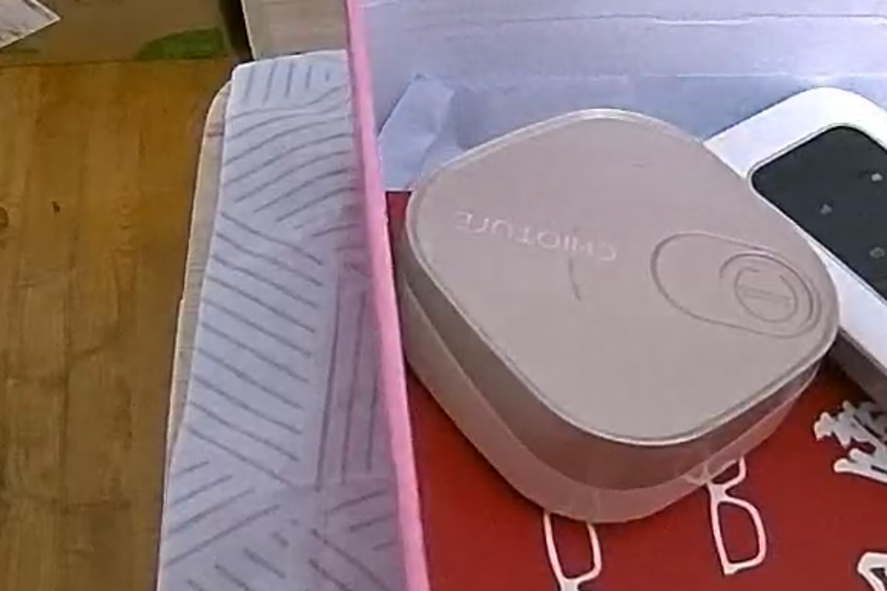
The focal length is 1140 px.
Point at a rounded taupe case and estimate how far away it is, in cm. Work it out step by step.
Location: (616, 315)
Edges: (484, 144), (729, 459)
Size in pixels = √((729 − 484)² + (459 − 144)²) = 399 px
Actual size ≈ 7.5 cm
Depth = focal length × actual size / size in pixels = 1140 × 7.5 / 399 = 21.4 cm
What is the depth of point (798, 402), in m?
0.218
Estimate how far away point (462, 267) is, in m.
0.196
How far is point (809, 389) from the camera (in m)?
0.220
